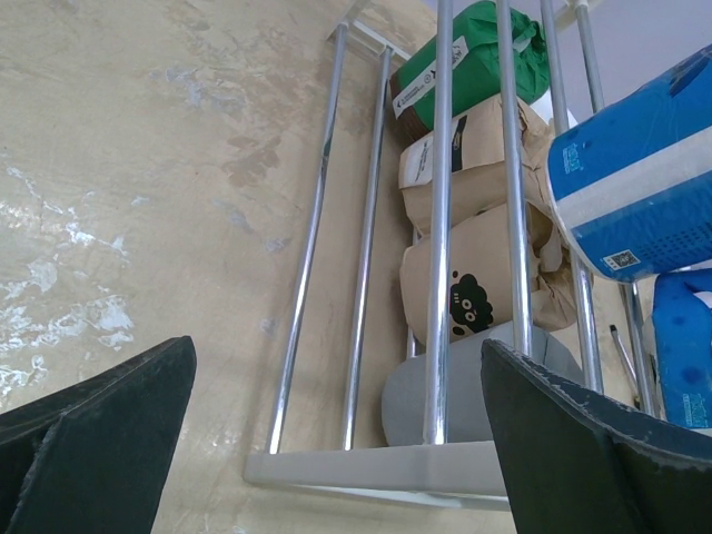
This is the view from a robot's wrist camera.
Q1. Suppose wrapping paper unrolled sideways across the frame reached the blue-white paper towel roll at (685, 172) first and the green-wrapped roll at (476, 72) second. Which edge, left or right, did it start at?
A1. Right

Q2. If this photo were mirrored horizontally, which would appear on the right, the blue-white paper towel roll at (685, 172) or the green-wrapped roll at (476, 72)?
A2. The green-wrapped roll

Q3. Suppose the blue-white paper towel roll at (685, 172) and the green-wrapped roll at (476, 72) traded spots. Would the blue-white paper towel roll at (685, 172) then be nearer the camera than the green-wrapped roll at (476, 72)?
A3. No

